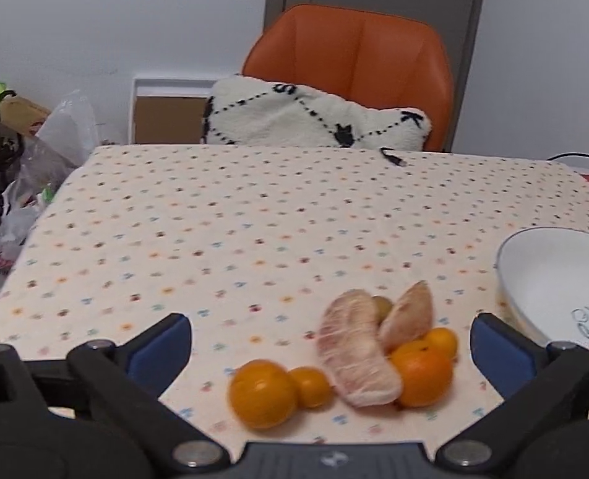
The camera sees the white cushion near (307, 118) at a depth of 899 mm.
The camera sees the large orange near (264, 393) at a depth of 226 mm.
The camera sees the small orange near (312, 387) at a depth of 249 mm.
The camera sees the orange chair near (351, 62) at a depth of 987 mm.
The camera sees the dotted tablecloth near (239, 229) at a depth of 411 mm.
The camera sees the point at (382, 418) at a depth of 252 mm.
